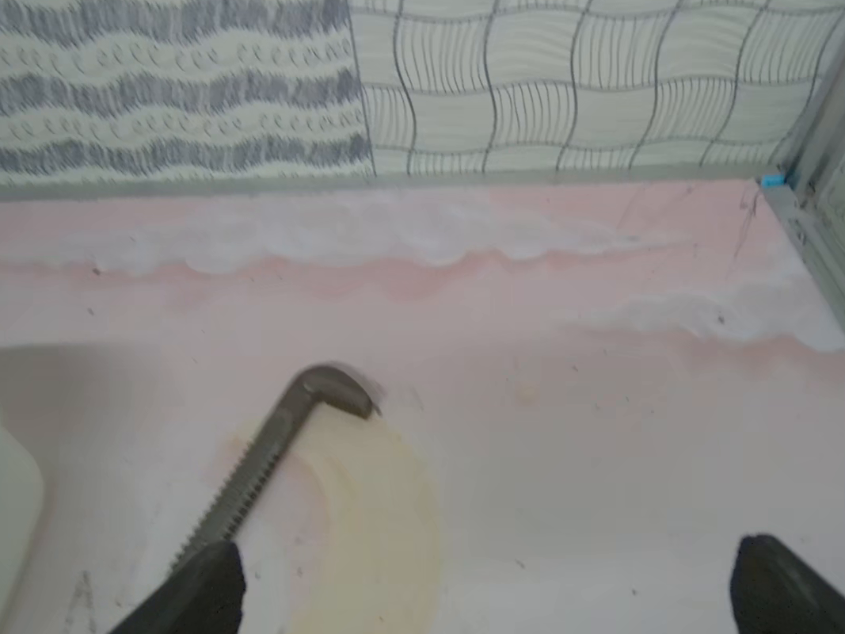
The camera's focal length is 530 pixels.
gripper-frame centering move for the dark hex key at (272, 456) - 11.9cm left and 13.5cm down.
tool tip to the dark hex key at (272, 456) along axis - 16.0cm.
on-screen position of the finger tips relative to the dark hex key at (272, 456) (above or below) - Below.
